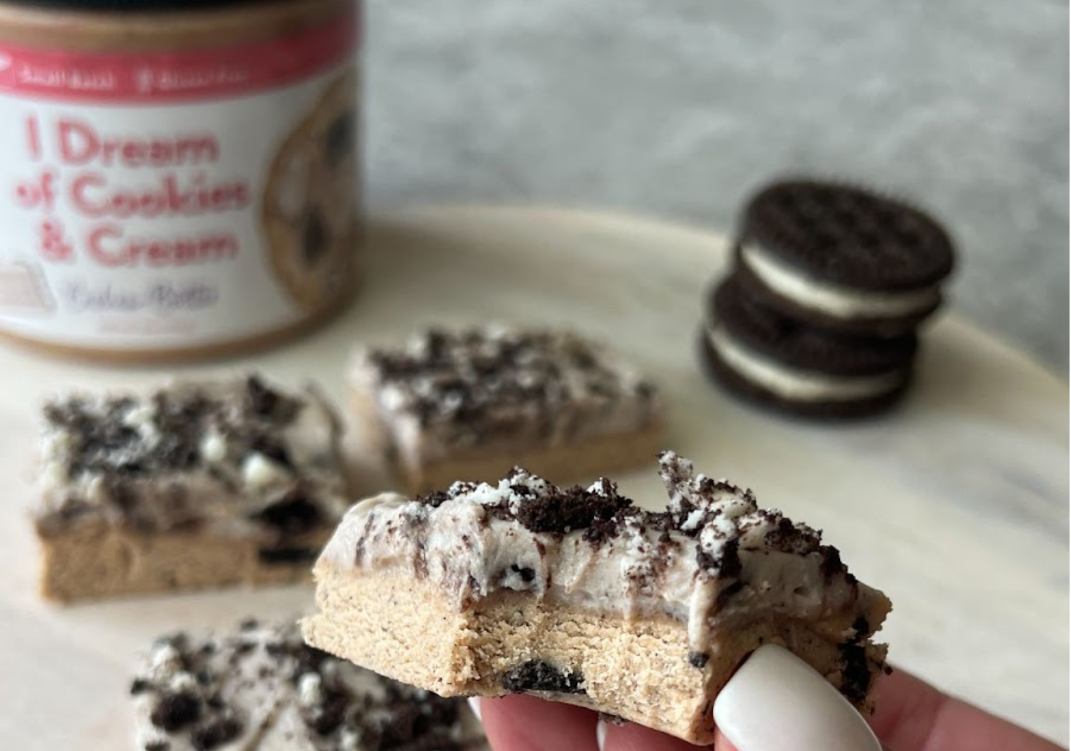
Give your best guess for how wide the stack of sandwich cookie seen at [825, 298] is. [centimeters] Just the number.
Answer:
4.9
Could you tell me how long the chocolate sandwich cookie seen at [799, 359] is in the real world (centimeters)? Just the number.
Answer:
4.1
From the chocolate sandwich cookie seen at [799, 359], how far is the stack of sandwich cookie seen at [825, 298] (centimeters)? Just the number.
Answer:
1.4
